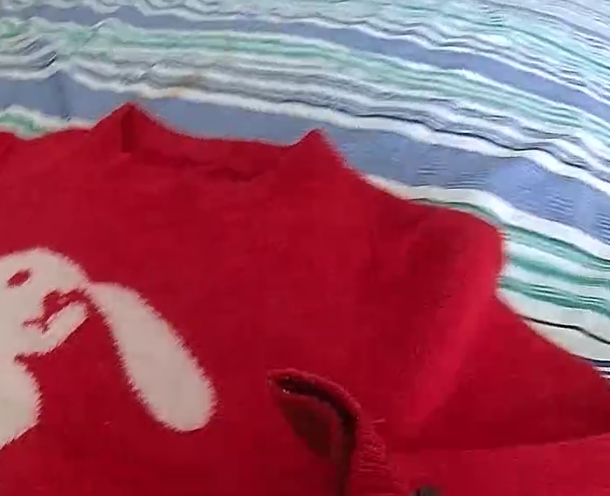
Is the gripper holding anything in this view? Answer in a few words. No gripper is visible.
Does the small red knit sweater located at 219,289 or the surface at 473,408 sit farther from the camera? The small red knit sweater located at 219,289.
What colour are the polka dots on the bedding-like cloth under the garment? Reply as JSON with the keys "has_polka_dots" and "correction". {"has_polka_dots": false, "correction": "The cloth has stripes in blue, green and white, not polka dots."}
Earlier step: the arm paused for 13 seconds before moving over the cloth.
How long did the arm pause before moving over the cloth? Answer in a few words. 13 seconds
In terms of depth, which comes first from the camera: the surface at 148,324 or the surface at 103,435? The surface at 103,435.
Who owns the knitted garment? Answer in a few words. Can't tell from the photo.
